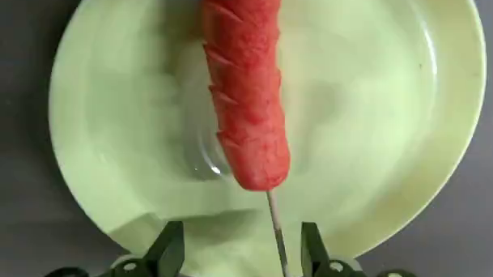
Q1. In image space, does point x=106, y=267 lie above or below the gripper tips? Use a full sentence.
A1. Point x=106, y=267 appears below the gripper tips in the image.

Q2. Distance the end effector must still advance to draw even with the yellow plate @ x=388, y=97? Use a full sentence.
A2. The forward offset of the yellow plate @ x=388, y=97 from the gripper's fingertips along the approach axis is 0.7cm.

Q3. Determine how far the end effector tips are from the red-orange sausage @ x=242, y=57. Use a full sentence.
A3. Measured at the fingertips, my distance to the red-orange sausage @ x=242, y=57 is 9.2cm.

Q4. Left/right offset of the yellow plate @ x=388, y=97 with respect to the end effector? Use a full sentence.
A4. Lining my fingers up with the yellow plate @ x=388, y=97 takes a sideways move of 7.1cm to the right.

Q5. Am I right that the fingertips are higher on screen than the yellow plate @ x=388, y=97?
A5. No.

